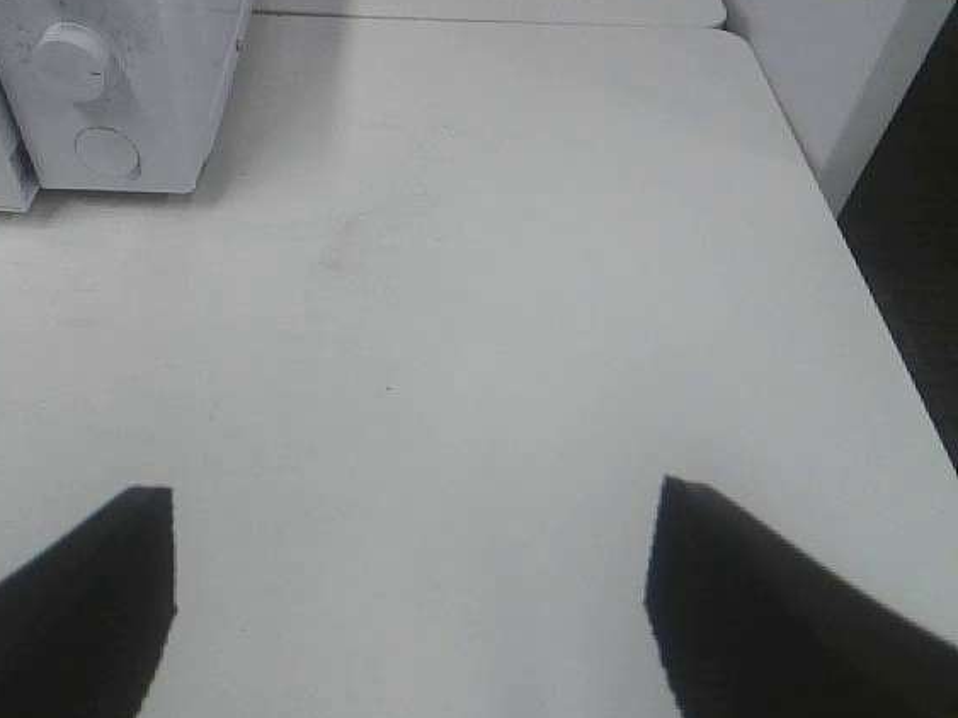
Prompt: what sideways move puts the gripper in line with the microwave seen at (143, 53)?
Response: 134mm left

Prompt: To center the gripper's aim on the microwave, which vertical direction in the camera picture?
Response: up

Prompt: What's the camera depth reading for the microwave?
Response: around 451mm

